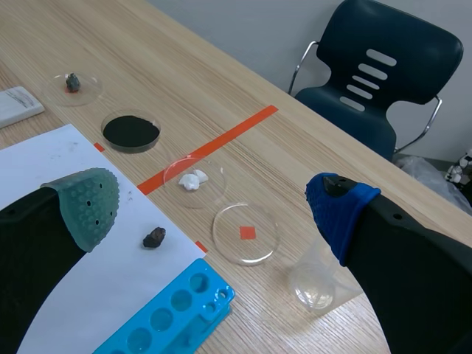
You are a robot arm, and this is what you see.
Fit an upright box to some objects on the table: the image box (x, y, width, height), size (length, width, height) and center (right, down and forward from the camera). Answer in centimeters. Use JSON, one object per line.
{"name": "clear petri dish", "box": [289, 263, 47, 50], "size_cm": [5.6, 1.4, 8.3], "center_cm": [8.4, 12.5, 31.8]}

